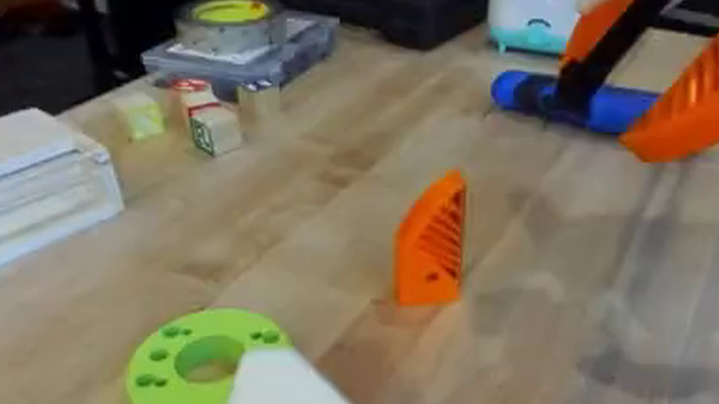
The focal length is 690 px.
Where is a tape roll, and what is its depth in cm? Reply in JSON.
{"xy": [231, 25], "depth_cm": 68.9}
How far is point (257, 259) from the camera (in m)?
0.48
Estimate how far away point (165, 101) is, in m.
0.69
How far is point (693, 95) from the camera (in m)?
0.27
